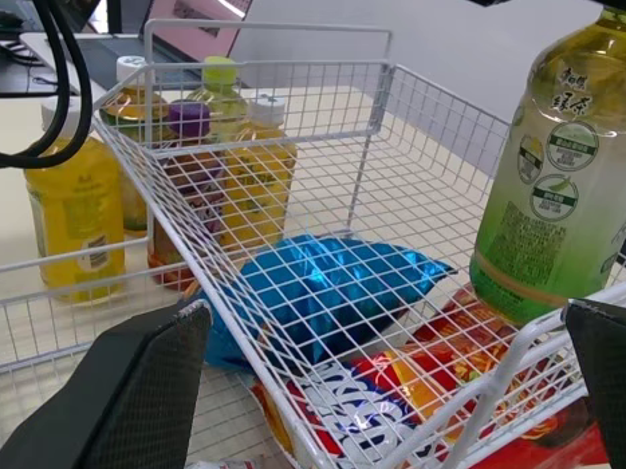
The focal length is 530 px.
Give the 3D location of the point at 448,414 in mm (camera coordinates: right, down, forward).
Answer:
(33, 44, 125)

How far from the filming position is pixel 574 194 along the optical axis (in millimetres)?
193

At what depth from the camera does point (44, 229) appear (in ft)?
1.22

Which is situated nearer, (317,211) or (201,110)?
(201,110)

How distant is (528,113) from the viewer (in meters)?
0.20

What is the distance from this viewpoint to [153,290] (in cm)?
42.7

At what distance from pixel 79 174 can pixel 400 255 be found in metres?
0.21

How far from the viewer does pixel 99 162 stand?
36.2 cm

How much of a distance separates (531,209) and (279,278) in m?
0.15

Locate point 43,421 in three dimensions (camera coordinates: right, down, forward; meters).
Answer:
(-0.031, 0.022, 0.062)

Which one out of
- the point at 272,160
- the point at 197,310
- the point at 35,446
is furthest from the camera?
the point at 272,160

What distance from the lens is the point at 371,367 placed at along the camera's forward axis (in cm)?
26.8

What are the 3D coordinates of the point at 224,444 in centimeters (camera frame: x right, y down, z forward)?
(-5.4, 12.8, 31.5)

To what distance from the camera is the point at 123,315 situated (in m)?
0.40

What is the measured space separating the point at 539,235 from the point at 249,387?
7.95 inches

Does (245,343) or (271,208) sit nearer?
(245,343)

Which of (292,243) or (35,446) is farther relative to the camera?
(292,243)

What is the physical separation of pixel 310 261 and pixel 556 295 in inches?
5.75

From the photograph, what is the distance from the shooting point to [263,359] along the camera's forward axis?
0.17 m

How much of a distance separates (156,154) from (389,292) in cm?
16.2

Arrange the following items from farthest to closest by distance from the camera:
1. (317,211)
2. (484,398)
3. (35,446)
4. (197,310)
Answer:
(317,211)
(484,398)
(197,310)
(35,446)

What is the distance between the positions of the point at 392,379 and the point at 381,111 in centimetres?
20.7

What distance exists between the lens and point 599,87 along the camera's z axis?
0.18 m
